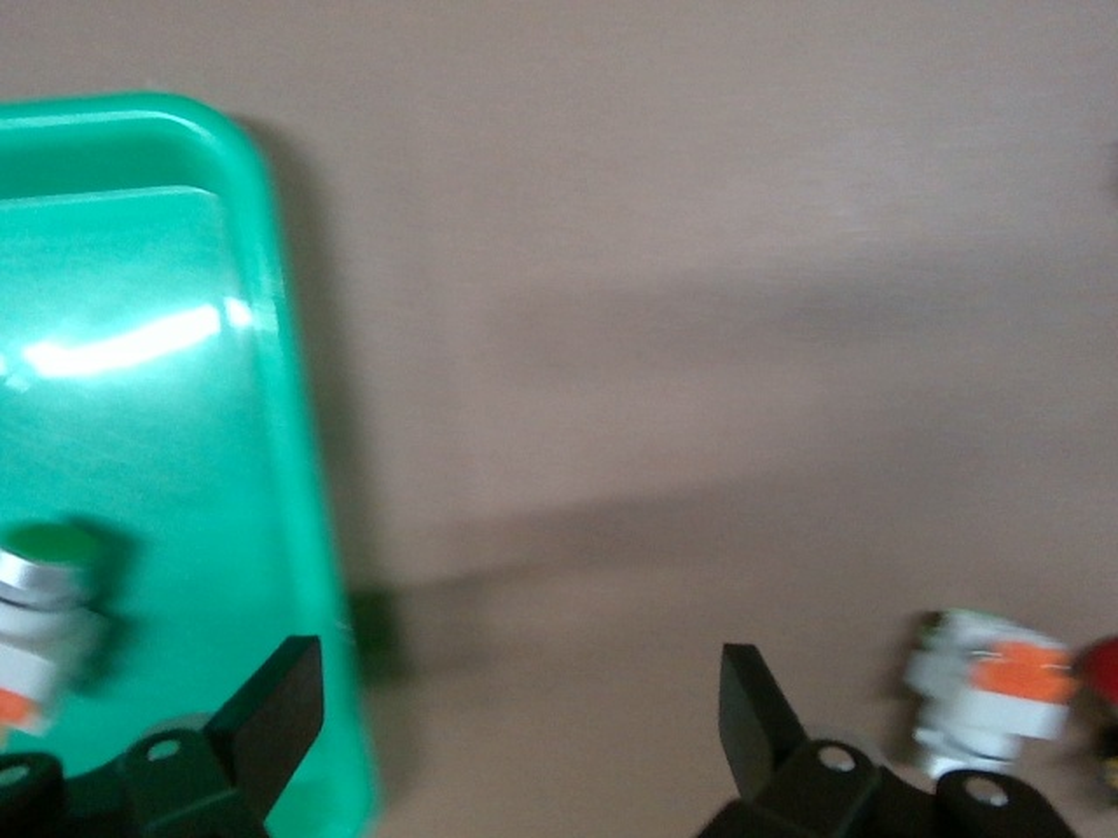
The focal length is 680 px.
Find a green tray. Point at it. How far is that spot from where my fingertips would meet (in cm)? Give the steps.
Where the fingertips would meet: pixel (522, 682), depth ≈ 16.4 cm
Green tray: pixel (158, 428), depth ≈ 22.4 cm
Forward = object depth - fingertip depth = 22.4 - 16.4 = 6.0 cm
Right of the fingertips ≈ -12.5 cm
Down from the fingertips ≈ -6.2 cm
Total distance = √(forward² + right² + down²) = √(6.0² + (-12.5)² + (-6.2)²) = 15.2 cm
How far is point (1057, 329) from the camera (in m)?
0.251
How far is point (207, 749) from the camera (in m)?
0.105
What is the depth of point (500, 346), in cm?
23.2
